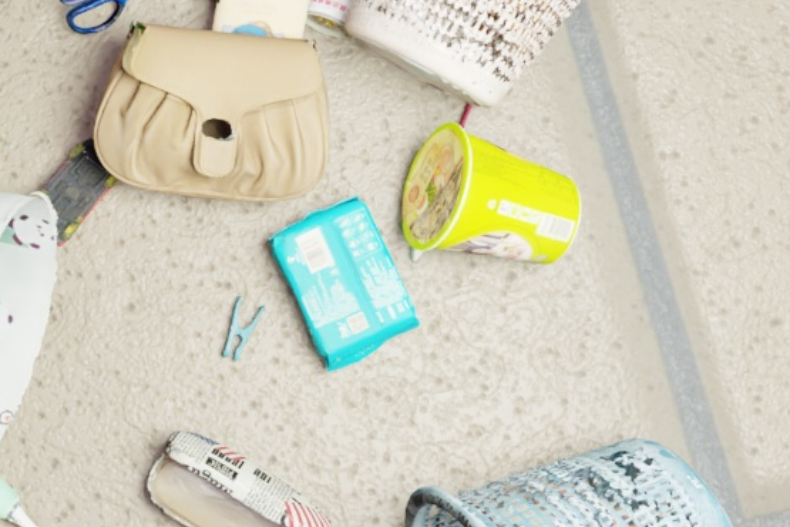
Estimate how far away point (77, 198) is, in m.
1.147
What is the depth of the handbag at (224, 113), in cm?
112.7
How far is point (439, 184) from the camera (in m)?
1.164
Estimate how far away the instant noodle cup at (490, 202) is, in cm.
111.5
